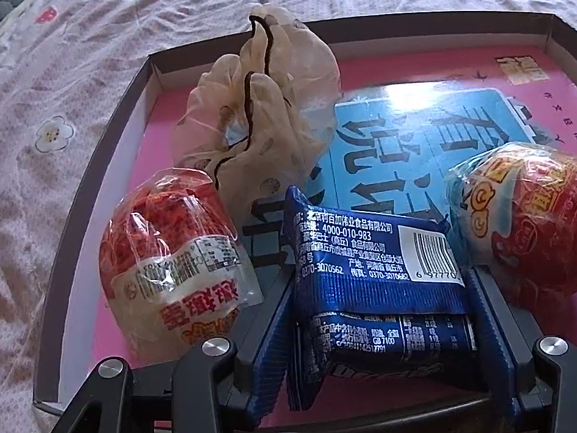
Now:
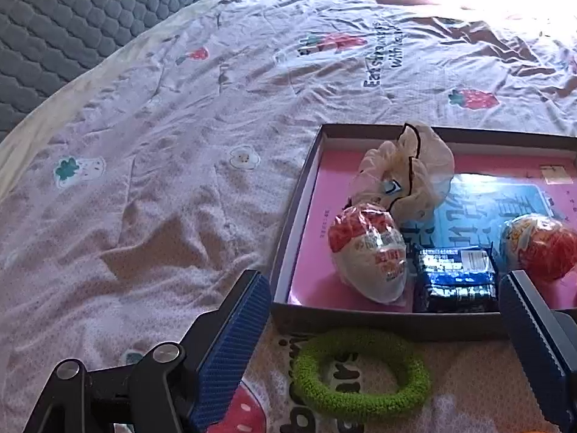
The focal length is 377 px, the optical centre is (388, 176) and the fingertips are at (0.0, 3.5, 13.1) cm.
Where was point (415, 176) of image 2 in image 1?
[257, 108]
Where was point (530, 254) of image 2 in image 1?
[522, 243]
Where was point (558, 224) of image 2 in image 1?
[565, 164]
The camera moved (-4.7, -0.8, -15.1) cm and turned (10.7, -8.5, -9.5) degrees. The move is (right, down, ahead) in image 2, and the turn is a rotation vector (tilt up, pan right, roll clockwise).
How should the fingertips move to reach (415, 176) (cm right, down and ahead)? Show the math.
Same point in image 1: (257, 108)
Lens distortion: small
Without the rotation = (257, 108) rotated by (-10.7, 8.5, 9.5) degrees = (325, 165)
Shift in x = 325 - 415 = -90 px
Pixels from centre = 325 - 388 = -63 px
Depth = (focal length × move right - pixels from centre × move ahead) / shift = (377 × (-4.7) - (-63) × (-15.1)) / (-90) = (-1771.9 - 951.3) / (-90) = -2723.2 / (-90) = 30.3 cm
Right of the camera = (x - centre x) × depth / focal length = (415 - 388) × 30.3 / 377 = 2.2 cm
Down from the camera = (y - centre y) × depth / focal length = (176 - 176) × 30.3 / 377 = 0.0 cm
Offset = (right, down, depth) - fingertips = (2.2, 0.0, 30.3) - (0.0, 3.5, 13.1) = (2.2, -3.5, 17.2) cm
Between the fingers? no
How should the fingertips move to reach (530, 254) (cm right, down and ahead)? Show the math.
Same point in image 1: (522, 243)
Lens distortion: small
Without the rotation = (522, 243) rotated by (-10.7, 8.5, 9.5) degrees = (578, 356)
Shift in y = 356 - 254 = 102 px
Pixels from centre = 356 - 176 = 180 px
Depth = (focal length × move down - pixels from centre × move ahead) / shift = (377 × (-0.8) - 180 × (-15.1)) / 102 = (-301.6 - (-2718)) / 102 = 2416.4 / 102 = 23.7 cm
Right of the camera ≈ 9.6 cm
Down from the camera ≈ 5.2 cm
Offset = (right, down, depth) - fingertips = (9.6, 5.2, 23.7) - (0.0, 3.5, 13.1) = (9.6, 1.7, 10.6) cm
Between the fingers? no
